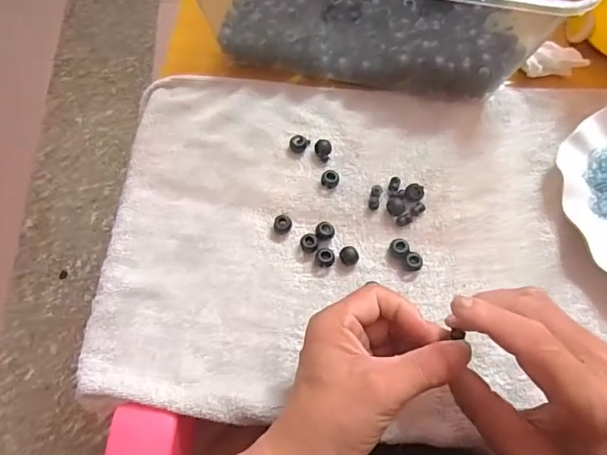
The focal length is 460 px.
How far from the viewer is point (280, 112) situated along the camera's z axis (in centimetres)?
42.8

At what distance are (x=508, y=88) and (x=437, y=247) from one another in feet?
0.576

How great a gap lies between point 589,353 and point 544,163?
20.5 centimetres

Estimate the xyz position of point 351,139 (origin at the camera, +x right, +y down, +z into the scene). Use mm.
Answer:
(43, -81, 419)

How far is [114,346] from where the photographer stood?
353mm

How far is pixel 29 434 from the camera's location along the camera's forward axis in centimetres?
81.2

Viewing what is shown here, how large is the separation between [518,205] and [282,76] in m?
0.247

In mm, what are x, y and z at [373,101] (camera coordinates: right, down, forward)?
(66, -118, 430)

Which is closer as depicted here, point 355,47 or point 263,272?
point 263,272

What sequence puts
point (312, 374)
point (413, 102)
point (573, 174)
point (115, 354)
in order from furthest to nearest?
point (413, 102) > point (573, 174) > point (115, 354) > point (312, 374)

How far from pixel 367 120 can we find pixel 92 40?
1.117 meters

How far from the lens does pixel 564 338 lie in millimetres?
255

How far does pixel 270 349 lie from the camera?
35.1 cm

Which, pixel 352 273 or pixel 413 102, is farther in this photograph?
pixel 413 102

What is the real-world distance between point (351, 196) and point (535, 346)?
19.7 cm

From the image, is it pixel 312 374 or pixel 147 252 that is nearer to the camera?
pixel 312 374

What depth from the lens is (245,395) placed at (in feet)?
1.113

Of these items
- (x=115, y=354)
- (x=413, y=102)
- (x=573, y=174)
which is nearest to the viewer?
(x=115, y=354)

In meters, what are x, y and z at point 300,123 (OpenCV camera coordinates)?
(-0.003, -0.097, 0.424)

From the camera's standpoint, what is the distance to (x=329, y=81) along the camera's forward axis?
1.438 feet

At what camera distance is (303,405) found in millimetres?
268

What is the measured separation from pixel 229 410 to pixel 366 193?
0.675 ft

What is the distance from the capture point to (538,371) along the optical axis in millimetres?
243
